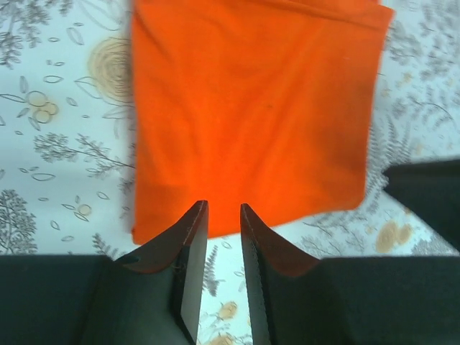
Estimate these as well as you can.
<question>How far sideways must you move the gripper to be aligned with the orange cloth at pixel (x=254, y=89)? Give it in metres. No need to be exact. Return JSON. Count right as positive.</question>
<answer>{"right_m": 0.02}</answer>
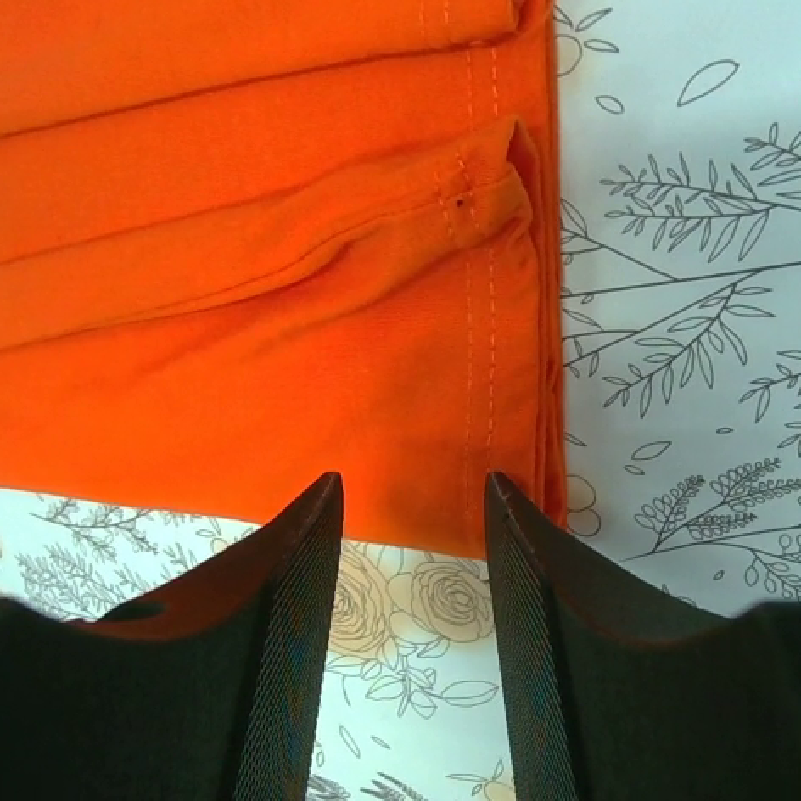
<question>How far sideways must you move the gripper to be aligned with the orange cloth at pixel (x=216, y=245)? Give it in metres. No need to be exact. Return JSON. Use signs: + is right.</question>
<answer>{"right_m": -0.05}</answer>
